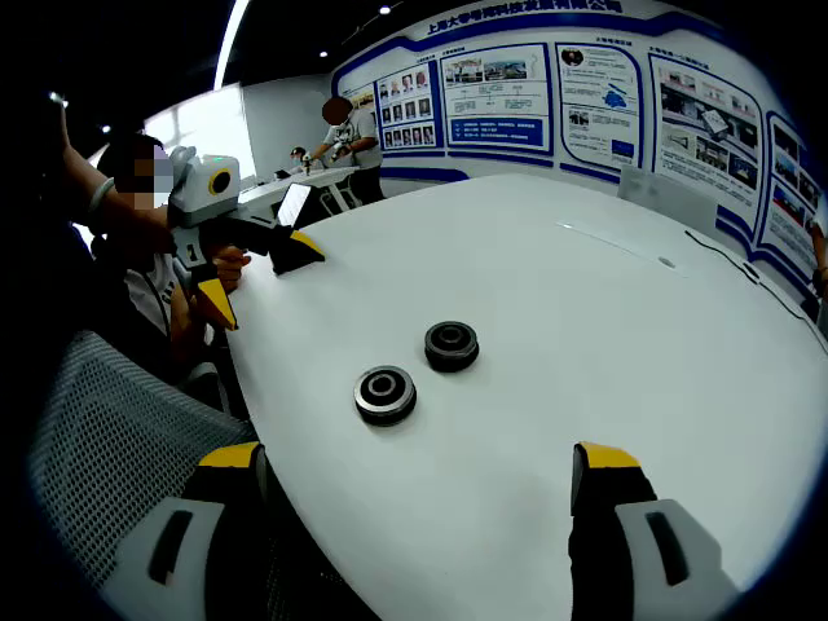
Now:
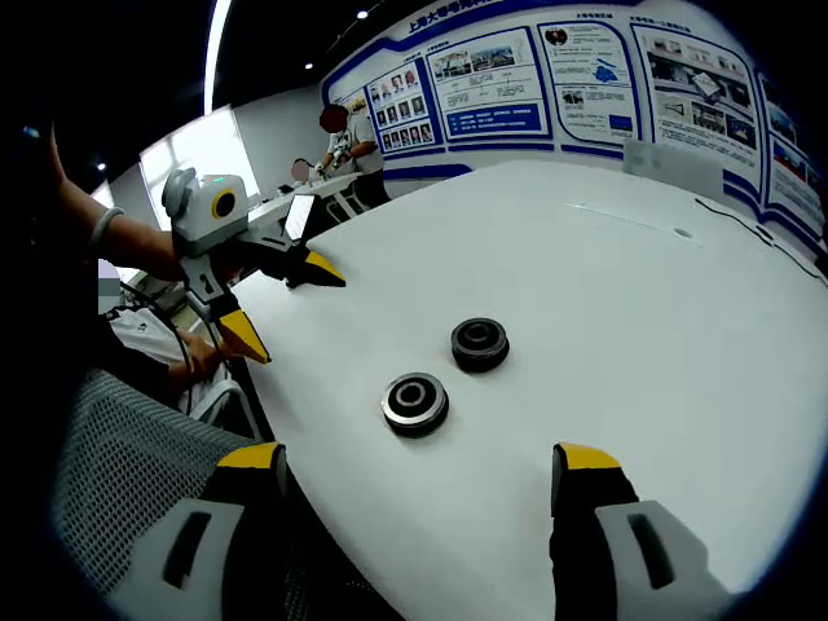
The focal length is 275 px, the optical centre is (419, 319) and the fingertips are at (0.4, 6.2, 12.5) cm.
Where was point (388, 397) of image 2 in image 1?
[361, 385]
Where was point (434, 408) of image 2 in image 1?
[402, 400]
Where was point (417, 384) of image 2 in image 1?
[388, 376]
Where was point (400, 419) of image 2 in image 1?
[369, 407]
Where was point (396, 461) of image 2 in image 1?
[362, 446]
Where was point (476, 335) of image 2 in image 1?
[449, 337]
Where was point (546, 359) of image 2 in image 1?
[515, 363]
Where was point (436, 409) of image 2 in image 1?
[404, 401]
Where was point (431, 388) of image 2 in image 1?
[401, 381]
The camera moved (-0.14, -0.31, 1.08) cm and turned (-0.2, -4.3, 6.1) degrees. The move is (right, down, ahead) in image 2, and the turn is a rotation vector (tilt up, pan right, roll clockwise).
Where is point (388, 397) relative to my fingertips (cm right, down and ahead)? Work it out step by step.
Same point in image 1: (361, 385)
Lens distortion: small
With the camera's turn undone = (361, 385) rotated by (0.2, 4.3, -6.1) degrees = (389, 388)
Parallax in y = 388 − 397 = -9 px, too small to triangulate
Depth by eye ≈ 17.4 cm
Right of the camera ≈ -2.0 cm
Down from the camera ≈ 5.1 cm
Offset = (right, down, depth) − fingertips = (-2.0, 5.1, 17.4) − (0.4, 6.2, 12.5) = (-2.4, -1.1, 4.9) cm
Is that point where the fingertips would close? no
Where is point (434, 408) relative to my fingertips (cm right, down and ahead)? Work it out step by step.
Same point in image 1: (402, 400)
Lens distortion: small
With the camera's turn undone = (402, 400) rotated by (0.2, 4.3, -6.1) degrees = (431, 399)
Parallax in y = 399 − 408 = -9 px, too small to triangulate
Depth by eye ≈ 16.1 cm
Right of the camera ≈ 0.9 cm
Down from the camera ≈ 5.4 cm
Offset = (right, down, depth) − fingertips = (0.9, 5.4, 16.1) − (0.4, 6.2, 12.5) = (0.5, -0.8, 3.6) cm
Is that point where the fingertips would close? no
